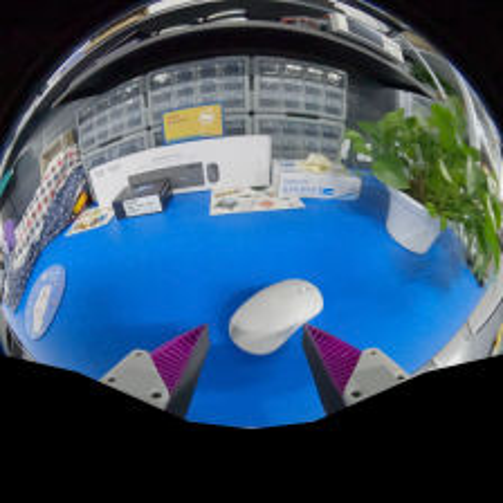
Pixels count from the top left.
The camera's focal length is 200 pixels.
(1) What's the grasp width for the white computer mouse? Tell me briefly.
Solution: Around 5.6 cm, I'd say.
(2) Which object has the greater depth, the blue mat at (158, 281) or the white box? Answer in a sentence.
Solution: That's the white box.
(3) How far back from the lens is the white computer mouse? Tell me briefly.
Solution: About 19.2 cm.
